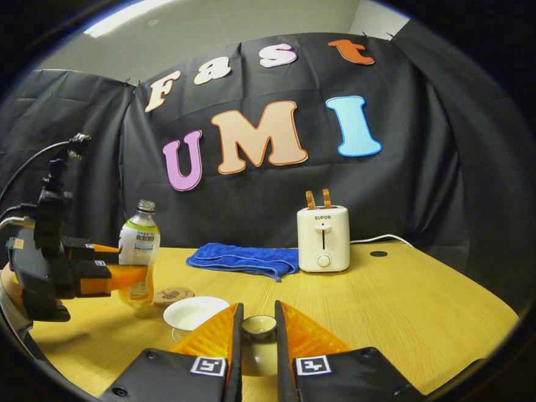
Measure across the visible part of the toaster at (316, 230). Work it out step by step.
Physical span ~ 12.3 cm
Edges: (297, 231), (350, 230)
Span in the image = sqrt((350 - 297)**2 + (231 - 230)**2) = 53 px
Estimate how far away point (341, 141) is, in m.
0.643
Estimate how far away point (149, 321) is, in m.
0.253
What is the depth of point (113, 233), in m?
0.968
